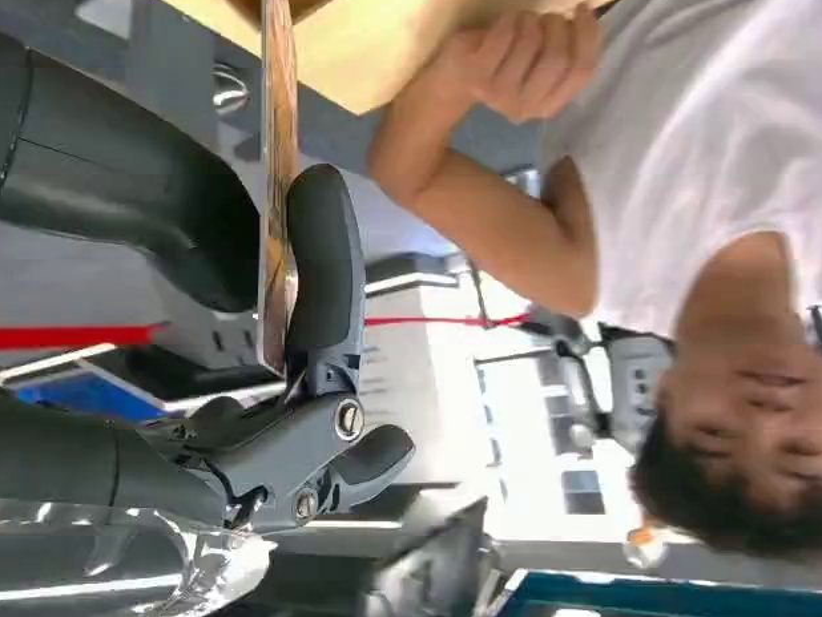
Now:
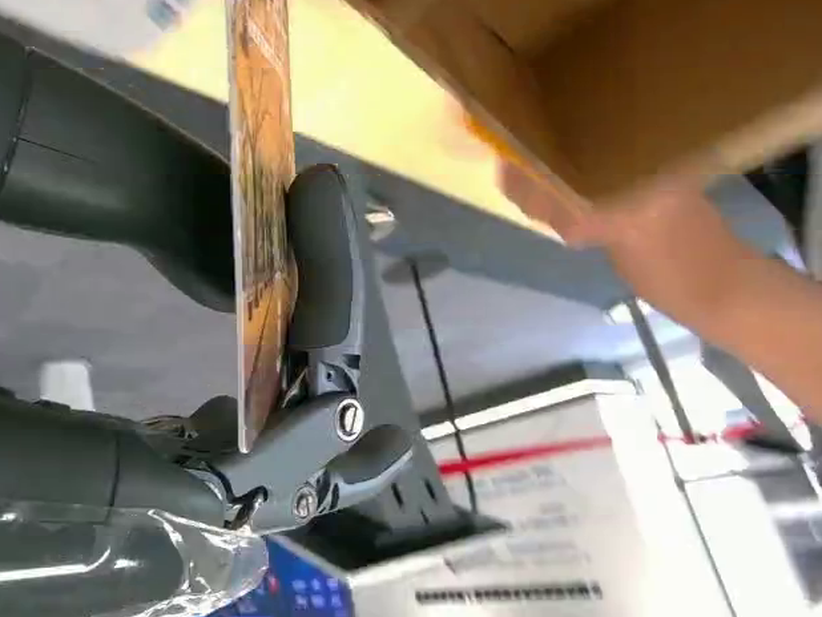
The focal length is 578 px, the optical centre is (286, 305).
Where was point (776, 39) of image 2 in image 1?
out of view
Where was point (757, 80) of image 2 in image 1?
out of view
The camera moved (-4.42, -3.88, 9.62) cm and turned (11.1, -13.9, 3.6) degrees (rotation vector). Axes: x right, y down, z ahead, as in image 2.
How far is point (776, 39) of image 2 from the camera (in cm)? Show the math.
Same point in image 1: out of view, so can't triangulate
Depth ≈ 13.3 cm
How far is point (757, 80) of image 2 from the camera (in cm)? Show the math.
Same point in image 1: out of view, so can't triangulate
Depth ≈ 13.5 cm
